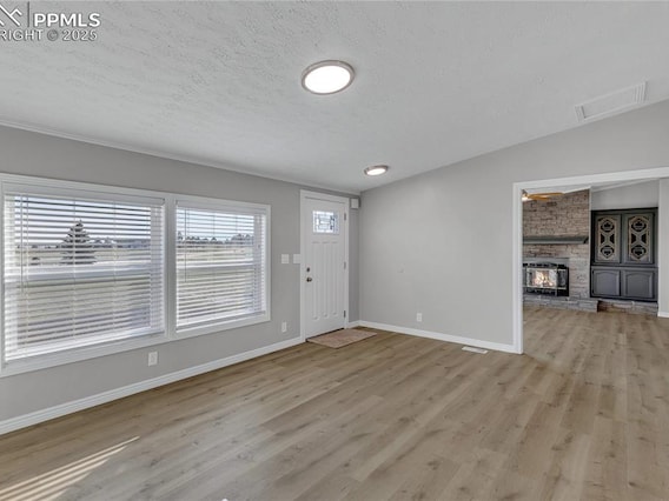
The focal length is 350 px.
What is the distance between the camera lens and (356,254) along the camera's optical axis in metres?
6.06

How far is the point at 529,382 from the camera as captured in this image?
11.7 ft

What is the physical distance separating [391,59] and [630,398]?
3.63 meters

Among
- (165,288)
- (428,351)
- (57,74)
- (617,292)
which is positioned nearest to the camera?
(57,74)

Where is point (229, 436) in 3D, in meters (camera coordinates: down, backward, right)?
(1.37, -2.52, -0.77)

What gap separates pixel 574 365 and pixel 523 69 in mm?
3360

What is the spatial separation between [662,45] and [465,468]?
3.40m

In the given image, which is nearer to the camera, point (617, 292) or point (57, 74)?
point (57, 74)

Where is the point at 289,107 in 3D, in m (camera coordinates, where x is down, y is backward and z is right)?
(-1.17, -2.83, -0.37)

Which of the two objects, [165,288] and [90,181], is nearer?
[90,181]

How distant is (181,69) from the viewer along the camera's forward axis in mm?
2170

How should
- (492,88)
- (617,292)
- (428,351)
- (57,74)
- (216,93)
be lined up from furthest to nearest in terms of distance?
(617,292) > (428,351) > (492,88) > (216,93) > (57,74)

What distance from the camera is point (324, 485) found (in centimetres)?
201

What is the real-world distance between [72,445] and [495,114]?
454 cm

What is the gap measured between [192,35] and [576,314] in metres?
8.17

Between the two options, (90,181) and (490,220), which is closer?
(90,181)

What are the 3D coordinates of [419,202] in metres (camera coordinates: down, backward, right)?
(-0.74, -5.39, 1.32)

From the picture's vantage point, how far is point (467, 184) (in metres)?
4.93

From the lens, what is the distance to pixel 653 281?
7.51 meters

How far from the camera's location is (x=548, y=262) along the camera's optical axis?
8.48 metres

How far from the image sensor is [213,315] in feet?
13.0

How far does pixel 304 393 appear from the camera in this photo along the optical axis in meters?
3.29

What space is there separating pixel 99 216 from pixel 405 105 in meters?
2.89
